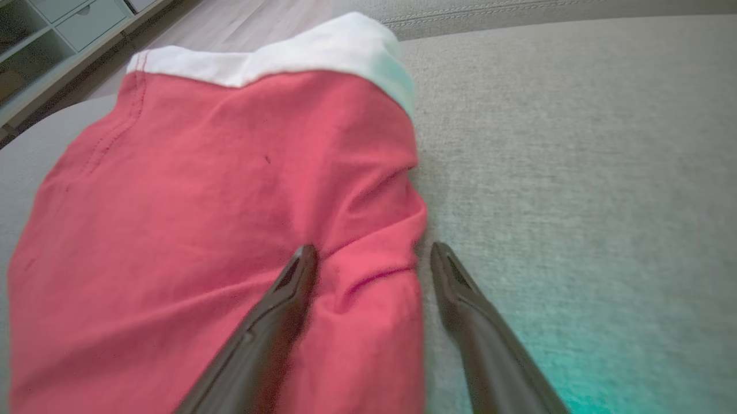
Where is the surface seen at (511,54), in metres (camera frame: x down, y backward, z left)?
(-0.104, -0.164, -0.084)

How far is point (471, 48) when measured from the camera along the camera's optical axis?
0.592ft

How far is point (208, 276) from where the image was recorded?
91 mm

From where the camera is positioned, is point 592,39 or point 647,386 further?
point 592,39

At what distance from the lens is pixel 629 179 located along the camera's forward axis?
0.321 ft

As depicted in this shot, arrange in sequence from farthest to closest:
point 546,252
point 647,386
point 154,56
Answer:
1. point 154,56
2. point 546,252
3. point 647,386

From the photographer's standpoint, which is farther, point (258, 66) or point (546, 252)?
point (258, 66)

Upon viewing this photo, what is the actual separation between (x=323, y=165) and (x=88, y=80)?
2500mm

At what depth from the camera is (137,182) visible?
4.18 inches

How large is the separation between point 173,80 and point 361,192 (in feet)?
0.35

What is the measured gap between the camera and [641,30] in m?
0.15

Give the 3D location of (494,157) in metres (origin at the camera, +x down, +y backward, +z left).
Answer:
(-0.030, -0.117, -0.052)

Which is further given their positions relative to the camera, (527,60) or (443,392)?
(527,60)

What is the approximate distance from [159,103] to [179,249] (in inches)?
3.00

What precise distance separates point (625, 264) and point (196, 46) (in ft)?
6.59

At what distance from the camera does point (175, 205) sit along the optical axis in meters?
0.10

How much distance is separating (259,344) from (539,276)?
83 millimetres

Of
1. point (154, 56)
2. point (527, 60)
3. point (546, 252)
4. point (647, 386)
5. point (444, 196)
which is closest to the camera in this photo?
point (647, 386)

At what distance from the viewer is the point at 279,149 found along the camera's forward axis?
104mm

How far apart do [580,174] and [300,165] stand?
10.3cm

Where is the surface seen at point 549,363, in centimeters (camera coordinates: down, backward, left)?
(3.6, -7.5, -4.9)

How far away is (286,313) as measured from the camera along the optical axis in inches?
3.03

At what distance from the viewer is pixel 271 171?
0.340 ft
